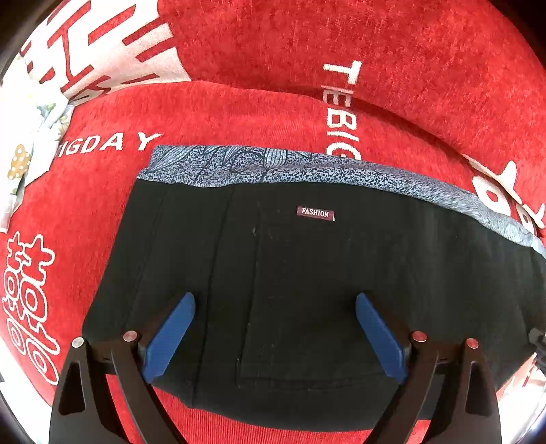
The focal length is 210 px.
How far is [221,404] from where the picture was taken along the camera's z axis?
0.092 m

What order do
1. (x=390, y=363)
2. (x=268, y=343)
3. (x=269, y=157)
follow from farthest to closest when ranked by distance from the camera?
(x=269, y=157) > (x=268, y=343) > (x=390, y=363)

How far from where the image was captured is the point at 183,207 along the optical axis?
0.137m

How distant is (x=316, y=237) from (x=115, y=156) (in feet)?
0.669

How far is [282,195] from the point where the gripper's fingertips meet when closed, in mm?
59

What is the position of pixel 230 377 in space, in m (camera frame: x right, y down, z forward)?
(-0.025, 0.084, 0.099)

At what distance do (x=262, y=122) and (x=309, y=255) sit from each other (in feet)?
0.398

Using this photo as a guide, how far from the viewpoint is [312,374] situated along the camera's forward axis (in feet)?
0.327

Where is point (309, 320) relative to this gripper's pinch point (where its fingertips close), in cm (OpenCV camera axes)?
(2.0, 1.5, -1.9)

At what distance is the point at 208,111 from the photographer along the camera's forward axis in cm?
17.0

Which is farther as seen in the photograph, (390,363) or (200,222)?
(200,222)

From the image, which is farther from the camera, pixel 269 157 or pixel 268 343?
pixel 269 157

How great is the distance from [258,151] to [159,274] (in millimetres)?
113

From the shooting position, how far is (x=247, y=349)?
0.106 metres

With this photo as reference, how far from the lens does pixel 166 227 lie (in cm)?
13.2

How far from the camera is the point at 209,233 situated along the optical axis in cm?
12.9

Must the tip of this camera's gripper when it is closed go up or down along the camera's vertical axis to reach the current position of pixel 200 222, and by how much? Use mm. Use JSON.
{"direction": "up", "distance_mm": 41}

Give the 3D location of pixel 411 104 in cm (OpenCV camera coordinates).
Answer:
(13.5, -12.5, 14.5)

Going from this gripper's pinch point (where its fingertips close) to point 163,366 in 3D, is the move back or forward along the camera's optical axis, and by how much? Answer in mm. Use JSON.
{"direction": "back", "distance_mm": 63}

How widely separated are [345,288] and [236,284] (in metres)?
0.064

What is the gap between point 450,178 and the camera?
150 mm

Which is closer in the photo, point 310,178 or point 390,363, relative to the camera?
point 390,363

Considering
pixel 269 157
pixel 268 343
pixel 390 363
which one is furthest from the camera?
pixel 269 157

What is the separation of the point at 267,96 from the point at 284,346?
20.4cm

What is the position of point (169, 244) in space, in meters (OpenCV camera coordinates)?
(-0.069, 0.008, 0.128)

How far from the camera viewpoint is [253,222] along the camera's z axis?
0.130 meters

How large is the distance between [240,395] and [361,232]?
12.6cm
